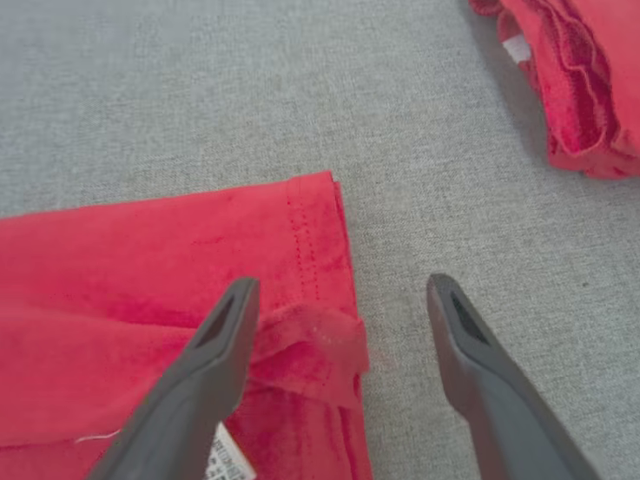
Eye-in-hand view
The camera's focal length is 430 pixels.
(1) What depth would a depth sensor at the camera report for the point at (432,415)?
Solution: 13.6 centimetres
(2) Does the point at (403,414) lie farther from the camera than the point at (71,36)? Reply YES or NO.
Solution: NO
(3) The point at (478,55) — depth?
Solution: 20.9 centimetres
(4) depth of the point at (459,58)
Solution: 20.9 centimetres
(5) does the point at (475,184) exceed 20 centimetres in distance from the camera
Reply YES or NO.
Solution: NO
(6) Estimate the true distance between the point at (470,192) and the point at (459,58).
Solution: 7.8 centimetres
(7) The point at (475,184) is how far from the point at (478,55)?
Solution: 7.8 centimetres
(8) How far off is the point at (470,192) from whoever took this picture?
Solution: 17.2 centimetres
